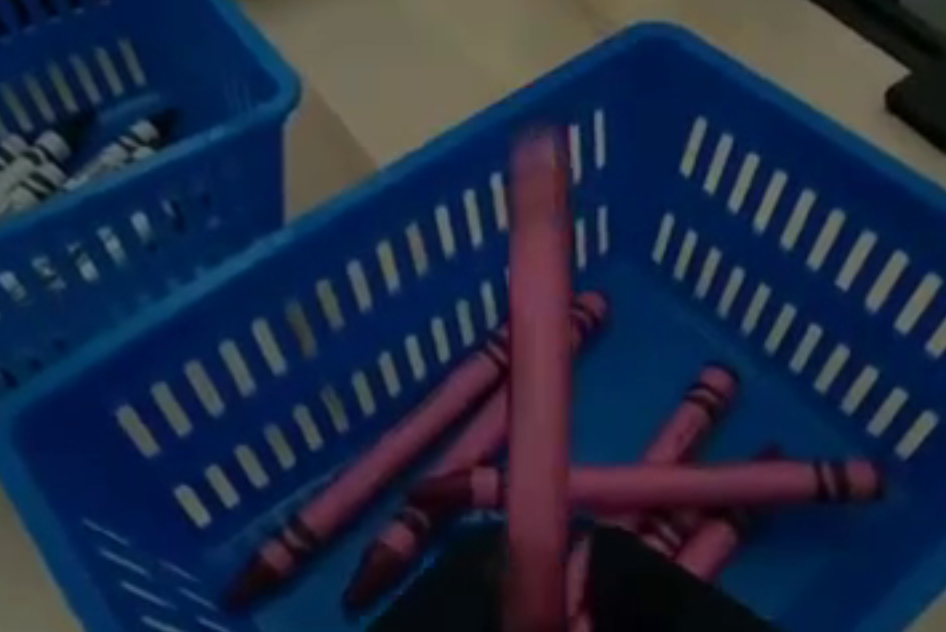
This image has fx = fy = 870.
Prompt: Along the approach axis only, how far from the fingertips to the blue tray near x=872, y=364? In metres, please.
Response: The forward offset of the blue tray near x=872, y=364 from the gripper's fingertips along the approach axis is 0.070 metres.

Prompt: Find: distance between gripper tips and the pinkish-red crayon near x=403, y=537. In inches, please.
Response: The gap from the gripper tips to the pinkish-red crayon near x=403, y=537 is around 2.5 inches.

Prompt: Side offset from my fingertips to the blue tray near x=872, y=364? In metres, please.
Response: Seen from the wrist camera, the blue tray near x=872, y=364 is offset from the fingertips by 0.070 metres to the right.

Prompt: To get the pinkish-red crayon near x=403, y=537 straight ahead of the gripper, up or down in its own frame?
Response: For pointing at the pinkish-red crayon near x=403, y=537, the required vertical shift in the tool frame is down.

